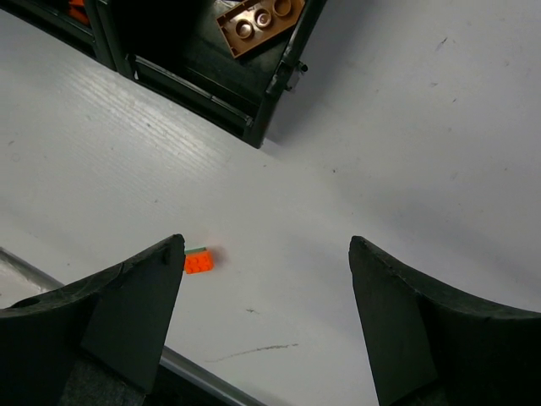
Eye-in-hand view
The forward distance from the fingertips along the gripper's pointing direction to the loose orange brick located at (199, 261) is 7 cm.
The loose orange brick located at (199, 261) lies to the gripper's left.
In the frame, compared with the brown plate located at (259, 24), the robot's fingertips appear lower.
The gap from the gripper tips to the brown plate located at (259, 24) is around 18 cm.
